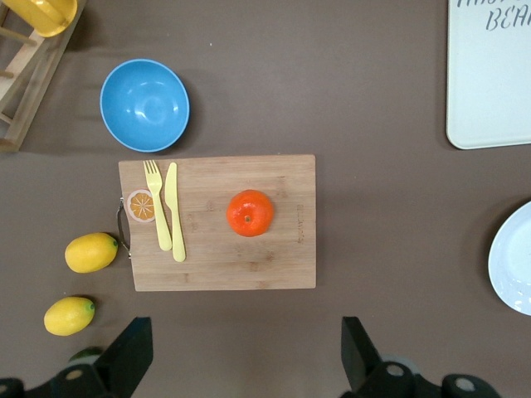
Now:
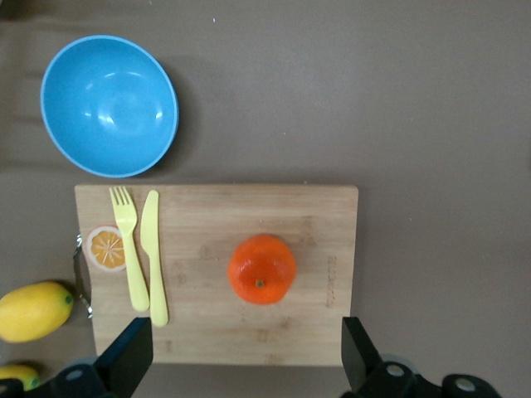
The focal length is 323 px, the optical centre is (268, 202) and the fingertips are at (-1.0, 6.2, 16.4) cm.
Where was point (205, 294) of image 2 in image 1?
[211, 237]
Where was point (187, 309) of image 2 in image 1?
[199, 249]
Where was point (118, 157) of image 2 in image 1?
[148, 139]
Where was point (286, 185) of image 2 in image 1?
[265, 155]
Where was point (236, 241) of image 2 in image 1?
[231, 196]
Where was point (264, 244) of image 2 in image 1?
[250, 194]
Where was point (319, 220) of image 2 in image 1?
[289, 179]
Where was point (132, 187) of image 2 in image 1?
[158, 161]
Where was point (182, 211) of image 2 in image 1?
[194, 176]
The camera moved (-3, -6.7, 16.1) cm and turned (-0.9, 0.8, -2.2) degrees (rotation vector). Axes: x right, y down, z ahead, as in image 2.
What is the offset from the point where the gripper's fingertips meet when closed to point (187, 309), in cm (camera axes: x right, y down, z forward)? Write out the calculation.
Same point in image 1: (199, 249)
Lens distortion: small
Corrected for the turn = (199, 249) rotated by (0.9, -0.8, 2.2) degrees = (193, 241)
Disparity in y = 241 - 309 = -68 px
Pixels from centre = 241 - 202 = 39 px
Depth = (focal length × move down - pixels from centre × move ahead) / disparity = (323 × (-6.7) - 39 × 16.1) / (-68) = (-2164.1 - 627.9) / (-68) = -2792 / (-68) = 41.1 cm
Right of the camera = (x - centre x) × depth / focal length = (187 - 268) × 41.1 / 323 = -10.3 cm
Down from the camera = (y - centre y) × depth / focal length = (309 - 202) × 41.1 / 323 = 13.6 cm
Offset = (right, down, depth) - fingertips = (-10.3, 13.6, 41.1) - (-1.0, 6.2, 16.4) = (-9.3, 7.4, 24.7) cm
Between the fingers? no
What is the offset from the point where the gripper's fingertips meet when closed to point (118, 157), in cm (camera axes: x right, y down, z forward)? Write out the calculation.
Same point in image 1: (148, 139)
Lens distortion: small
Corrected for the turn = (148, 139) rotated by (0.9, -0.8, 2.2) degrees = (145, 129)
Disparity in y = 129 - 157 = -28 px
Pixels from centre = 129 - 202 = -73 px
Depth = (focal length × move down - pixels from centre × move ahead) / disparity = (323 × (-6.7) - (-73) × 16.1) / (-28) = (-2164.1 - (-1175.3)) / (-28) = -988.8 / (-28) = 35.3 cm
Right of the camera ≈ -16.5 cm
Down from the camera ≈ -5.0 cm
Offset = (right, down, depth) - fingertips = (-16.5, -5.0, 35.3) - (-1.0, 6.2, 16.4) = (-15.5, -11.2, 18.9) cm
Between the fingers? no
